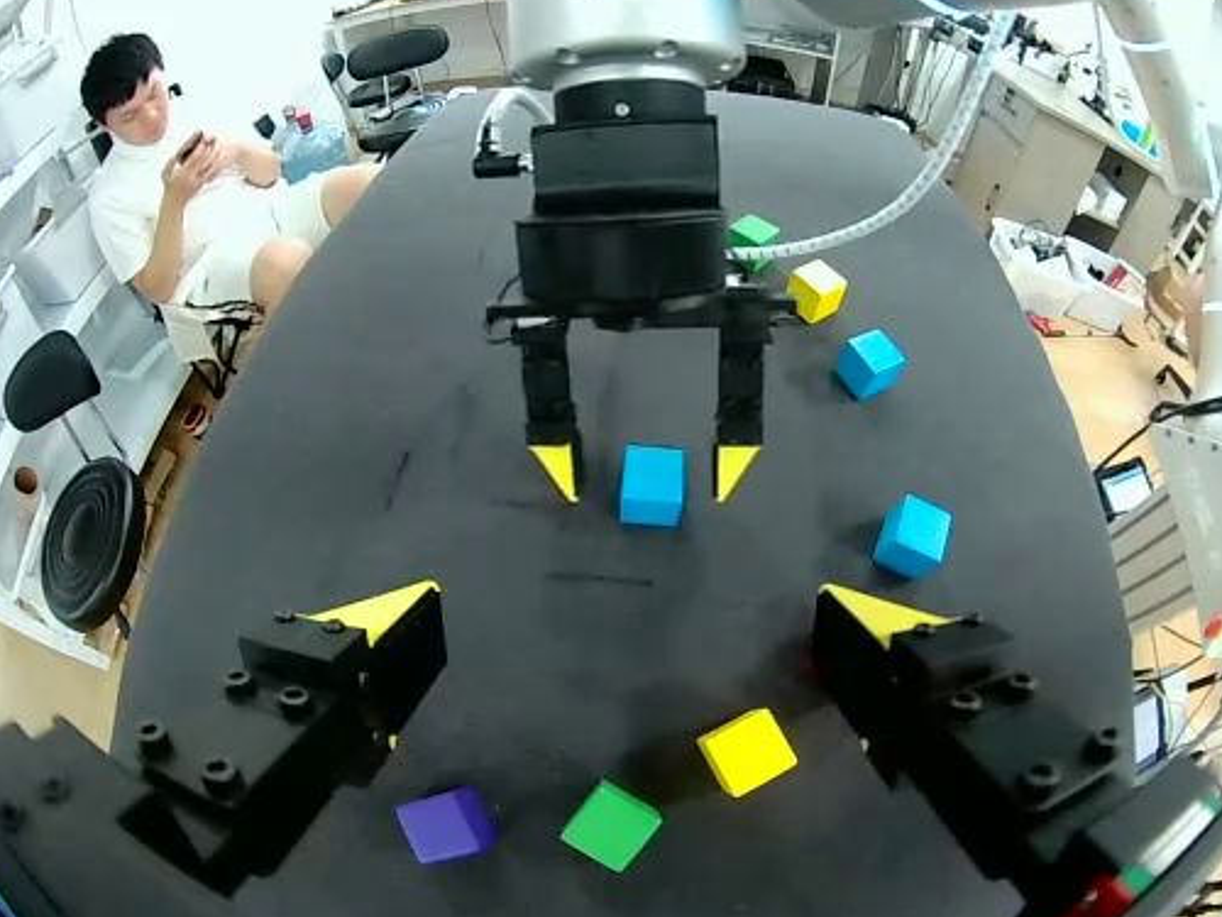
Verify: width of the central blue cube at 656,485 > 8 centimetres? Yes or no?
No.

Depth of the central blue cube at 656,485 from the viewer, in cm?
25.0 centimetres.

